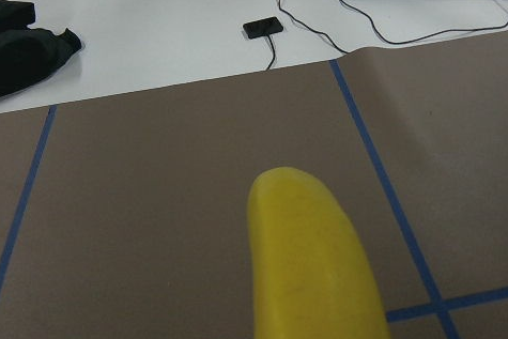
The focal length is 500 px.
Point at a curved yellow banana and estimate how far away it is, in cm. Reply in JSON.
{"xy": [322, 332], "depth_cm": 13.4}
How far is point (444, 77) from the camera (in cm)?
66.8
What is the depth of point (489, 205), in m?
0.507
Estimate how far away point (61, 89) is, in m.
0.921
